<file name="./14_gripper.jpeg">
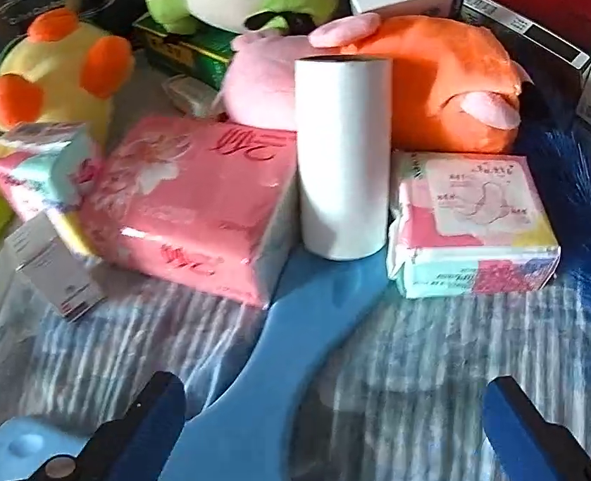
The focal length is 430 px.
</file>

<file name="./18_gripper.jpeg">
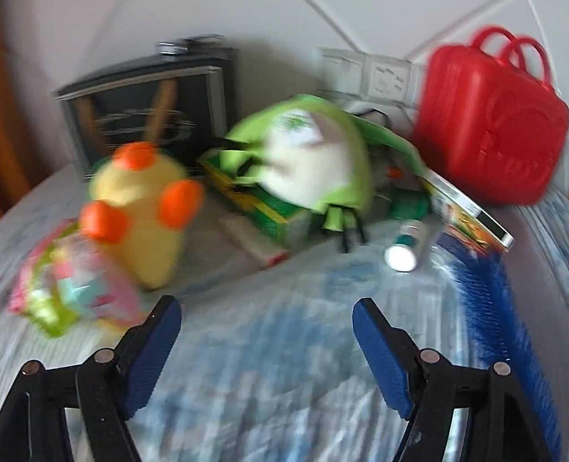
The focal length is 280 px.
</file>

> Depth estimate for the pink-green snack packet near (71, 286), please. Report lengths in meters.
approximately 0.155 m
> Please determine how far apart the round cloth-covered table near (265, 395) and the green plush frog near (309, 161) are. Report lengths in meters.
approximately 0.180 m
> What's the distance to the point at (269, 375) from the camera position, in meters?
approximately 0.195 m
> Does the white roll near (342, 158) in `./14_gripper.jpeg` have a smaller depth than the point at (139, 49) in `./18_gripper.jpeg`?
yes
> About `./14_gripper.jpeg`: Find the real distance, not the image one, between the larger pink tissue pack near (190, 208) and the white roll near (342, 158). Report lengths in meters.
approximately 0.076 m
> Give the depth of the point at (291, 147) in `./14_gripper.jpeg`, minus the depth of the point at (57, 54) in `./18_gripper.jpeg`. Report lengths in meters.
-0.083 m
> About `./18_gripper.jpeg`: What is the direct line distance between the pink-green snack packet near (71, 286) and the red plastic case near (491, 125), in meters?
approximately 0.472 m
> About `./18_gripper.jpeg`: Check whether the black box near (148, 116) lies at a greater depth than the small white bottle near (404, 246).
yes
